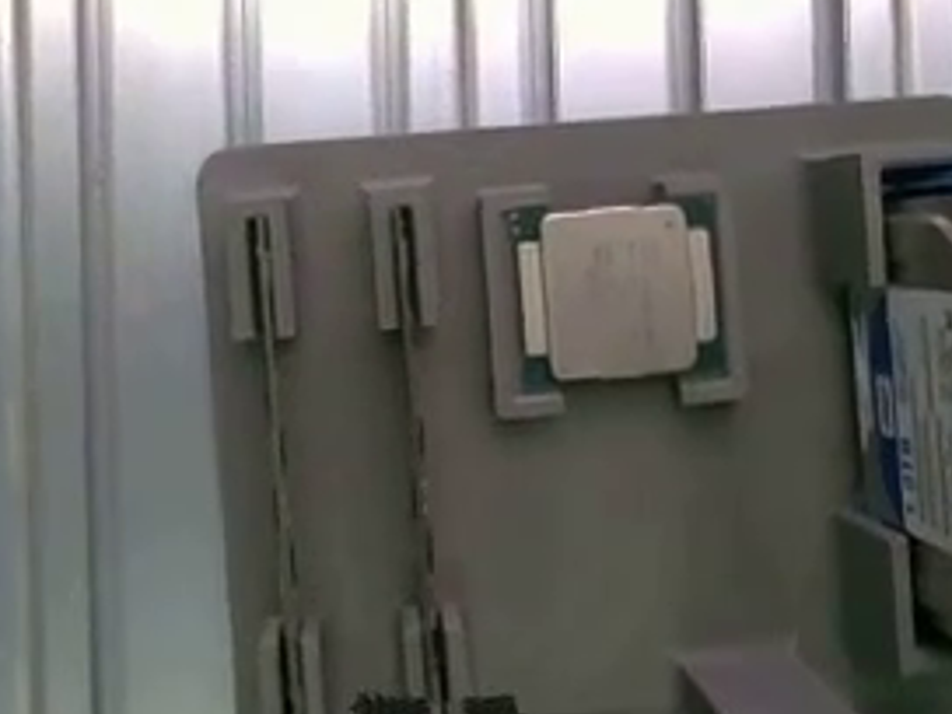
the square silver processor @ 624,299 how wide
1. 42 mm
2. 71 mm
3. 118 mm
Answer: 1
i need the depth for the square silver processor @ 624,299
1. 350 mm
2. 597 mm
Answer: 1
